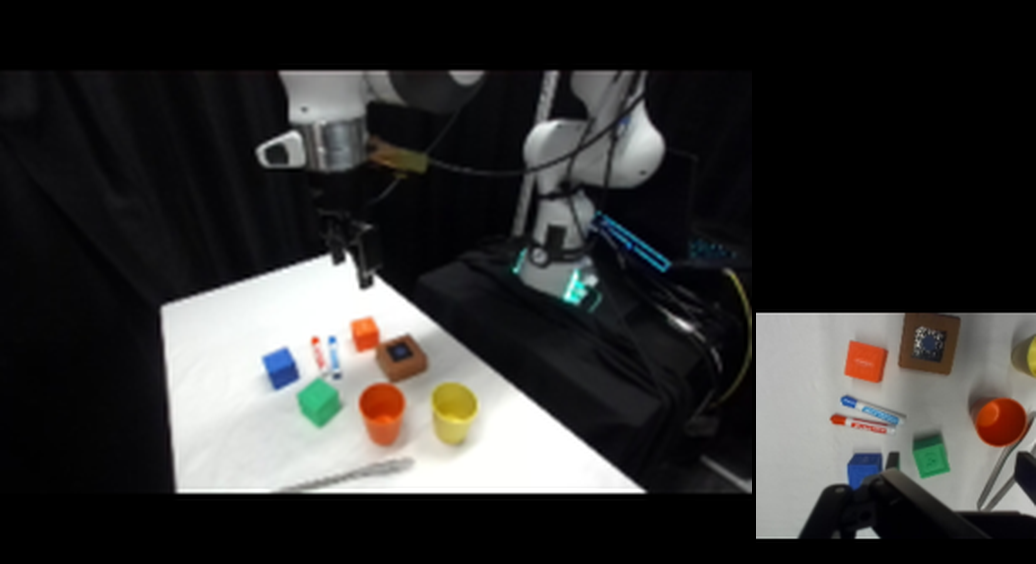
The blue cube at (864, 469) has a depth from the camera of 0.403m.
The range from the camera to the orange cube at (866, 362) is 0.360m.
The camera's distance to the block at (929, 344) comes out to 0.358m.
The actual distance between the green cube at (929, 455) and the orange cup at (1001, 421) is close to 0.150m.
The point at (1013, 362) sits 0.377m from the camera.
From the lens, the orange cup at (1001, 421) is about 0.393m away.
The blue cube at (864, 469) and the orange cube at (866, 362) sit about 0.190m from each other.
